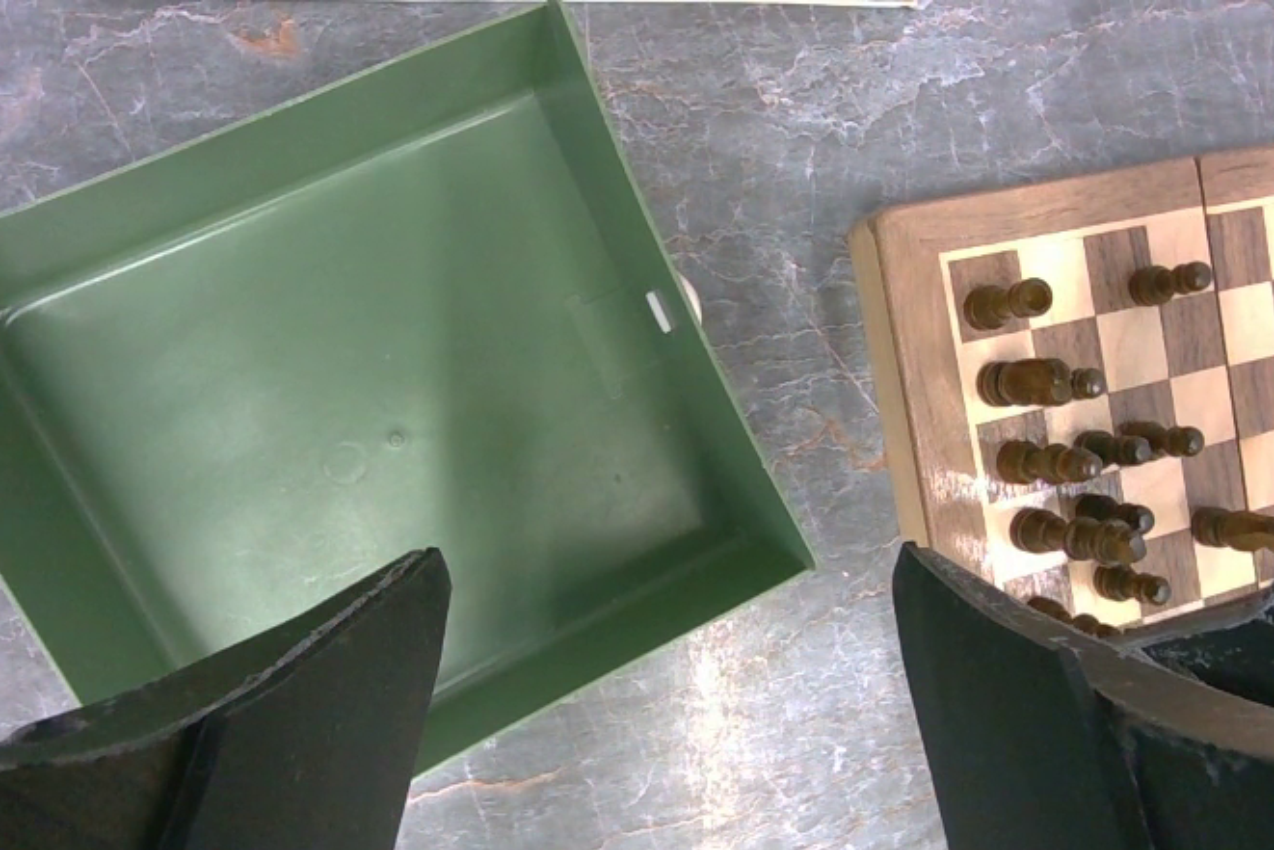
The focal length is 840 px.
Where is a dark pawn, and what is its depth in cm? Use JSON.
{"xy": [1055, 463], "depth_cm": 31.0}
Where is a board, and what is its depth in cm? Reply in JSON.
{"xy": [1226, 361], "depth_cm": 33.7}
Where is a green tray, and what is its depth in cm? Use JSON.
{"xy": [290, 361], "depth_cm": 27.5}
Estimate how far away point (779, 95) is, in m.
0.313
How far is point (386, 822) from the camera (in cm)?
11.7
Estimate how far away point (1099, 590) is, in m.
0.325
